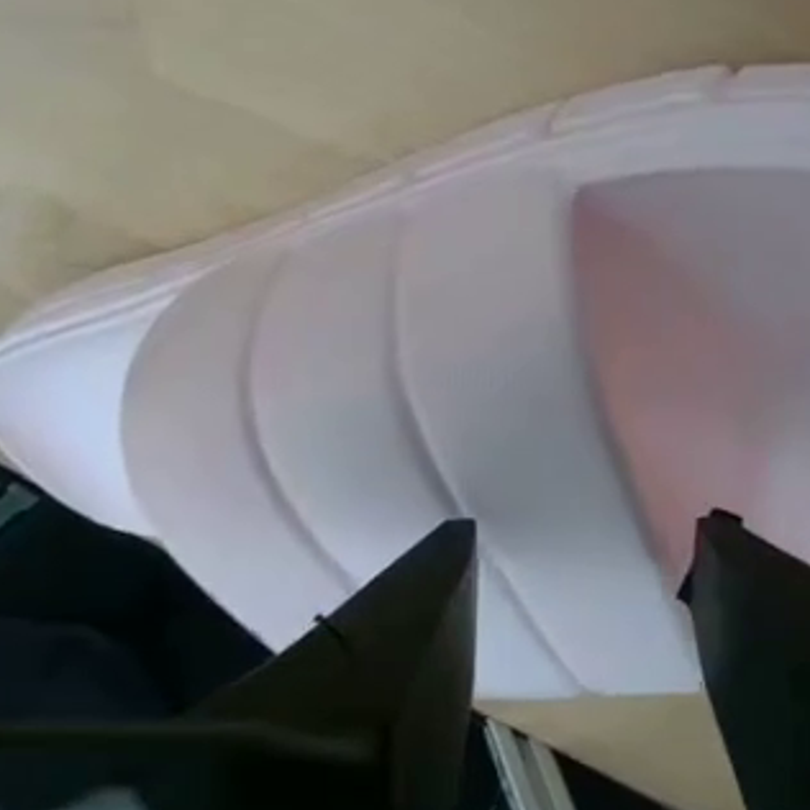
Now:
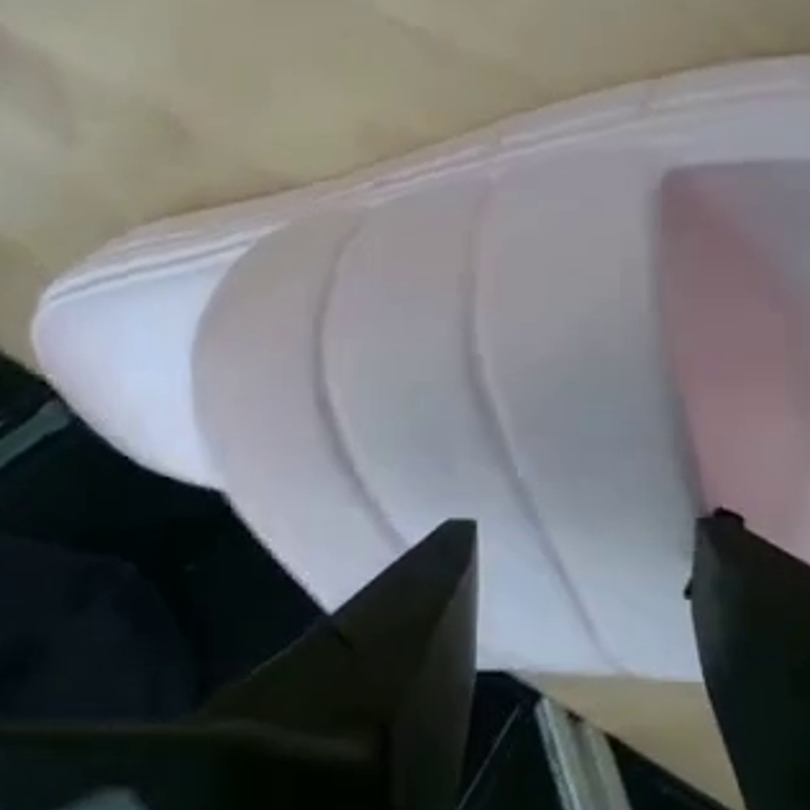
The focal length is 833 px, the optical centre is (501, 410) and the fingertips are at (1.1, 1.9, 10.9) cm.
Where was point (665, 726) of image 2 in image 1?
[614, 739]
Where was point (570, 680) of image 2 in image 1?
[508, 699]
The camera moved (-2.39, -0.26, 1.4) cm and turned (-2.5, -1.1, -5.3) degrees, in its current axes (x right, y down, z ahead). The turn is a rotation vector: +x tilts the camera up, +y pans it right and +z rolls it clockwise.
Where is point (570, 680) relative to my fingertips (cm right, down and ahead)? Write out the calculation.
Match in image 1: (508, 699)
Lens distortion: small
Corrected for the turn = (508, 699) rotated by (2.5, 1.1, 5.3) degrees = (499, 659)
Shift in x = 499 - 570 = -71 px
Pixels from centre = 499 - 501 = -2 px
Depth = (focal length * move right - pixels from centre * move ahead) / shift = (833 * (-2.39) - (-2) * 1.4) / (-71) = (-1990.87 - (-2.8)) / (-71) = -1988.07 / (-71) = 28.0 cm
Right of the camera = (x - centre x) * depth / focal length = (570 - 501) * 28.0 / 833 = 2.3 cm
Down from the camera = (y - centre y) * depth / focal length = (680 - 410) * 28.0 / 833 = 9.1 cm
From the fingertips = (right, down, depth) - fingertips = (2.3, 9.1, 28.0) - (1.1, 1.9, 10.9) = (1.2, 7.2, 17.1) cm
Between the fingers? no
